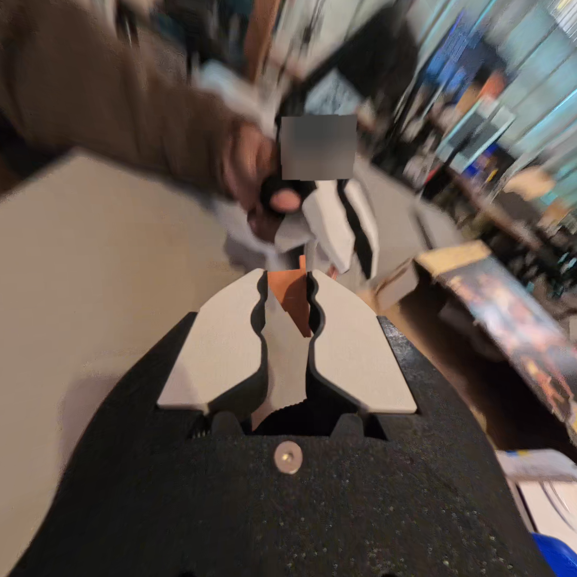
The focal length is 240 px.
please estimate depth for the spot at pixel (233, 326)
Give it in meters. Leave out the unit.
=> 0.088
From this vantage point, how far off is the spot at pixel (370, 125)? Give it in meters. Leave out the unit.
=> 2.580
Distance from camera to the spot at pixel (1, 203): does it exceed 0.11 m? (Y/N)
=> Y
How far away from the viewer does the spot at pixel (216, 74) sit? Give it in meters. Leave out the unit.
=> 0.521
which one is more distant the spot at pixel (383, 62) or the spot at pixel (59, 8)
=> spot at pixel (59, 8)
